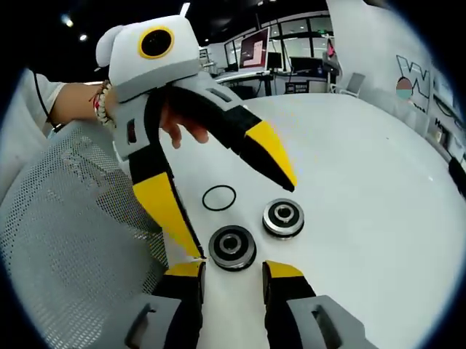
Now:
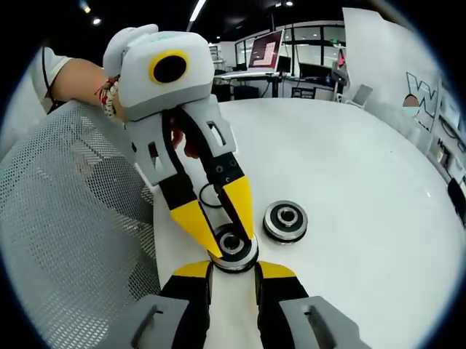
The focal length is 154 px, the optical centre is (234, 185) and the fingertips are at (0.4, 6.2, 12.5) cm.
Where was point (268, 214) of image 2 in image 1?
[266, 212]
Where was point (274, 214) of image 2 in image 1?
[272, 212]
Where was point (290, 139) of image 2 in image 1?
[285, 136]
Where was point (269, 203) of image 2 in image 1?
[266, 203]
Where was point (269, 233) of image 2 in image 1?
[268, 230]
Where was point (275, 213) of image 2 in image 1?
[272, 211]
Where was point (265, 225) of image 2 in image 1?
[264, 223]
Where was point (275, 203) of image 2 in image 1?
[272, 201]
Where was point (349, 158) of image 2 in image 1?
[345, 149]
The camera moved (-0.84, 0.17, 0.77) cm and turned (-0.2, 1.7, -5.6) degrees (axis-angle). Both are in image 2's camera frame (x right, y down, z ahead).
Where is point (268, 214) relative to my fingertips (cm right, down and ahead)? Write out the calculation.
In image 1: (266, 212)
Lens distortion: small
With the camera's turn undone = (266, 212) rotated by (0.2, -1.7, 5.6) degrees = (259, 214)
Disparity in x = 259 − 268 = -9 px, too small to triangulate
Depth by eye ≈ 13.8 cm
Right of the camera = (x − centre x) × depth ÷ focal length = (268 − 234) × 13.8 ÷ 154 = 3.0 cm
Down from the camera = (y − centre y) × depth ÷ focal length = (214 − 185) × 13.8 ÷ 154 = 2.6 cm
From the fingertips = (right, down, depth) − fingertips = (3.0, 2.6, 13.8) − (0.4, 6.2, 12.5) = (2.6, -3.6, 1.3) cm
Would the fingertips close on that exact spot? no
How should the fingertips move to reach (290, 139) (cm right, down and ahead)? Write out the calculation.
In image 1: (285, 136)
Lens distortion: small
With the camera's turn undone = (285, 136) rotated by (0.2, -1.7, 5.6) degrees = (285, 141)
Disparity in x = 285 − 290 = -5 px, too small to triangulate
Depth by eye ≈ 28.1 cm
Right of the camera ≈ 11.0 cm
Down from the camera ≈ -9.2 cm
From the fingertips = (right, down, depth) − fingertips = (11.0, -9.2, 28.1) − (0.4, 6.2, 12.5) = (10.6, -15.4, 15.6) cm
Would the fingertips close on that exact spot? no
